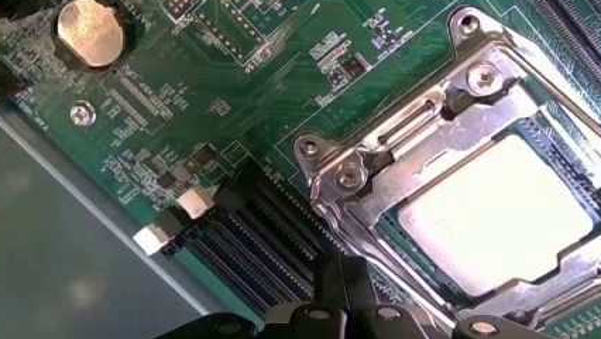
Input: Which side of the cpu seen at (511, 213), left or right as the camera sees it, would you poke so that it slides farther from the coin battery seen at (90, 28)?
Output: left
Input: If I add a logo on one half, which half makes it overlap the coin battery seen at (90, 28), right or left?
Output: left
